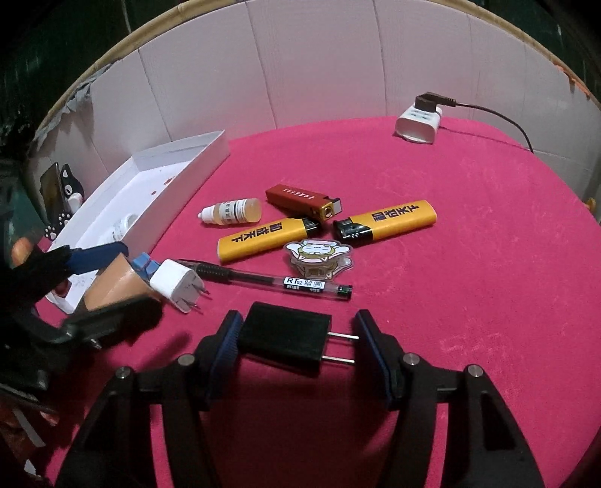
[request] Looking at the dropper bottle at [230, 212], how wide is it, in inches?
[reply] I'd put it at 0.8 inches.
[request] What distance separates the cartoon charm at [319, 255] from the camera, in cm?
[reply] Depth: 14.1 centimeters.
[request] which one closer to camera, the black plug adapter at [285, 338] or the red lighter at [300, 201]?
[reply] The nearer one is the black plug adapter.
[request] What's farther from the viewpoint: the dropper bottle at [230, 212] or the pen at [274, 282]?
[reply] the dropper bottle
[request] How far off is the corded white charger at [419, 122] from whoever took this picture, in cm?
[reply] It's 23.2 centimeters away.
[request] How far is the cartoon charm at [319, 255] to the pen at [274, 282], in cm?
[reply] About 3.4 centimeters apart.
